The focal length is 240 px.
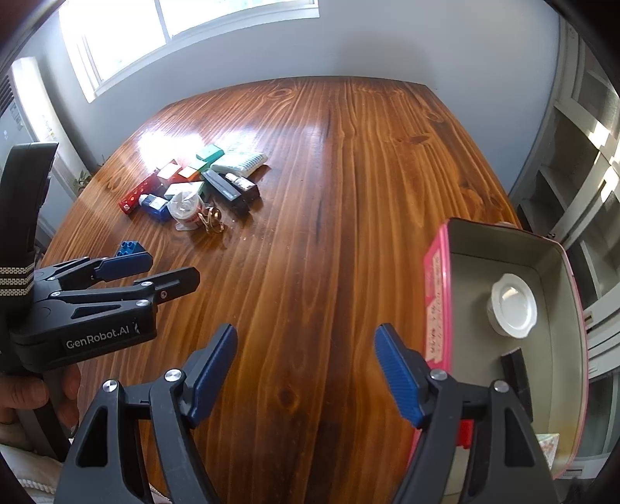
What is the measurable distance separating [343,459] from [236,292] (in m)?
0.175

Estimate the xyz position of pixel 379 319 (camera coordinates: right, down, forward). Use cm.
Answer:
(6.3, 4.7, 19.2)

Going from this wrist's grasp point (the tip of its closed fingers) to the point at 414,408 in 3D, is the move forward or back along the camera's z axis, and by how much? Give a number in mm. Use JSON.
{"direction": "back", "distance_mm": 66}

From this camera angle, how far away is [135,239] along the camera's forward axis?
27.6cm

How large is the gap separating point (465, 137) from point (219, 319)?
51.9cm

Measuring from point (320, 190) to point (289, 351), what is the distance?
189mm

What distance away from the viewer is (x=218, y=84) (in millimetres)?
658

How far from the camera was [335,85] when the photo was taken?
511 millimetres

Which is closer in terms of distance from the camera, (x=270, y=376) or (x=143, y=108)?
(x=270, y=376)

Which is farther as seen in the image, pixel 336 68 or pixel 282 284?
pixel 336 68

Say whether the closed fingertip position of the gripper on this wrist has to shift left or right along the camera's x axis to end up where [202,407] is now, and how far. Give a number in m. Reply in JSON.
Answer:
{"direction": "left", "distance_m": 0.037}

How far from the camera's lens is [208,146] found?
347 millimetres

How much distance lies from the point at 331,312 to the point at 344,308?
1.1 cm

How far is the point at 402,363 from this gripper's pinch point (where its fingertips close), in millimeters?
61

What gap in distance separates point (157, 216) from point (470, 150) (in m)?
0.521

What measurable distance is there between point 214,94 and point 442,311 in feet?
2.815

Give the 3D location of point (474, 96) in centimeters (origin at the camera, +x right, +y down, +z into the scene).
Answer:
(61.6, -61.3, 53.6)

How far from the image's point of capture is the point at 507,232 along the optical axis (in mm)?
166

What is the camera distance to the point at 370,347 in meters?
0.180

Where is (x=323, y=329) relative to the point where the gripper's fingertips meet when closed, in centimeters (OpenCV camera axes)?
(1.4, 1.7, 6.4)

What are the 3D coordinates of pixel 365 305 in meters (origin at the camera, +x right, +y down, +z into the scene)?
(0.051, 0.035, 0.200)

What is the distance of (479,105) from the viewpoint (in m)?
0.558

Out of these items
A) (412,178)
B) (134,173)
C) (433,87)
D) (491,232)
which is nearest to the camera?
(491,232)

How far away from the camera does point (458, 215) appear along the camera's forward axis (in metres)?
0.242

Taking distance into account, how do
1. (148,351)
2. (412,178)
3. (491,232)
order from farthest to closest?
(412,178), (148,351), (491,232)

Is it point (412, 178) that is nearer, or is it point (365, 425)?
point (365, 425)

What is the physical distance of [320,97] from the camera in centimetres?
45.5
